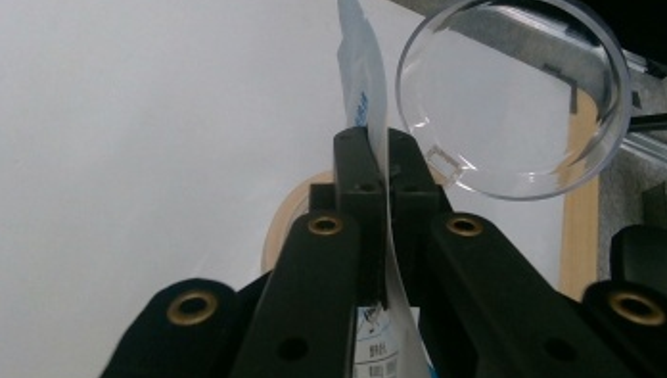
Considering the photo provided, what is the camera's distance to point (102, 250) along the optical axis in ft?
0.77

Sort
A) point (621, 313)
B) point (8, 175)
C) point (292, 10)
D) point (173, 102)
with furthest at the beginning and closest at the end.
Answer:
point (292, 10) → point (173, 102) → point (8, 175) → point (621, 313)

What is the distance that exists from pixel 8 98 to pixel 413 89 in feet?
0.83

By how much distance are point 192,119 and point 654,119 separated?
4.837 ft

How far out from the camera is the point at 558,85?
38.0 cm

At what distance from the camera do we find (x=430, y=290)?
7.7 centimetres

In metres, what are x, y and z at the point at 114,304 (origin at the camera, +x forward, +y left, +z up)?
(0.226, 0.117, -0.061)

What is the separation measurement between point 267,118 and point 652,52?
1.45 metres

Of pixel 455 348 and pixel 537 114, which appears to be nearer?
pixel 455 348

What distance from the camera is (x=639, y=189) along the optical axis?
1.26m

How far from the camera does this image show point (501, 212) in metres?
0.31

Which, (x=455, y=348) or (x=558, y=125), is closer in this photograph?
(x=455, y=348)

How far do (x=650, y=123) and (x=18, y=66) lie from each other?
5.122ft

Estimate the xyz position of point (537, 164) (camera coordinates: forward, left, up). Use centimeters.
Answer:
(33.1, -16.5, 2.0)

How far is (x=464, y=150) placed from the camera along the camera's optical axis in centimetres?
32.2

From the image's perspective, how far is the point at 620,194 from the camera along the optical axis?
4.042ft

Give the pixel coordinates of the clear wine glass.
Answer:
(514, 91)

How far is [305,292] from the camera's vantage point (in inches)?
2.46
